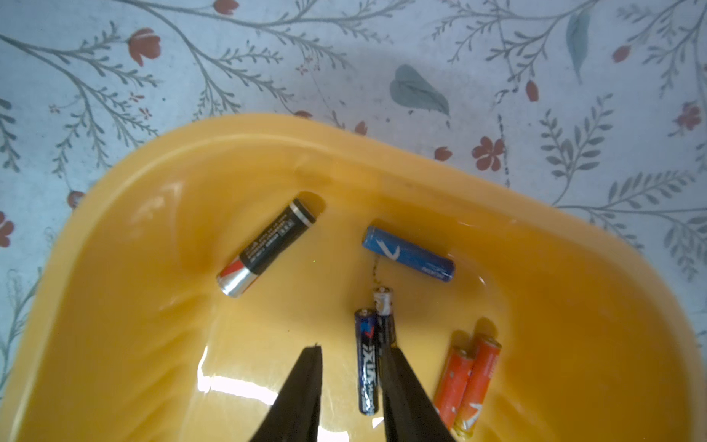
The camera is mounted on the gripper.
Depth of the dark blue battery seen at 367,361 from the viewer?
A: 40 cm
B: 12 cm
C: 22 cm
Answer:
B: 12 cm
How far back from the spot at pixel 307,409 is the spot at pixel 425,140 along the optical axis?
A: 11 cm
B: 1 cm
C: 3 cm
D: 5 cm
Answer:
D: 5 cm
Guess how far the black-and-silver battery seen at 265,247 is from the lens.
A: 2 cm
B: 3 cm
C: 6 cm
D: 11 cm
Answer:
D: 11 cm
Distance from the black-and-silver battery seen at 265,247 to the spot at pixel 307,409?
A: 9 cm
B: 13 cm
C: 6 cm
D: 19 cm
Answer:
C: 6 cm
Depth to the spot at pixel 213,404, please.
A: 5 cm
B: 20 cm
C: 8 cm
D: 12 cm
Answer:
D: 12 cm
